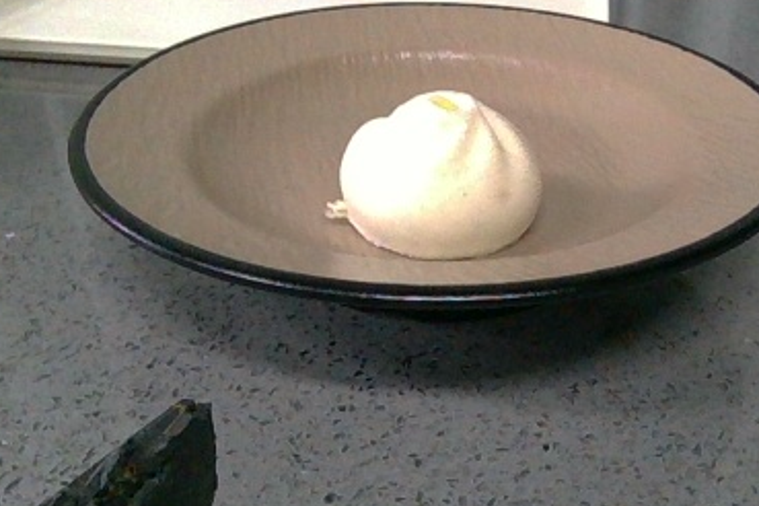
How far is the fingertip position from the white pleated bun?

12.1 cm

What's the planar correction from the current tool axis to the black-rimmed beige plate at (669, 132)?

right 6.1 cm and down 3.7 cm

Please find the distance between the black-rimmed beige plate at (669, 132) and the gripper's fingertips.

19.8 cm

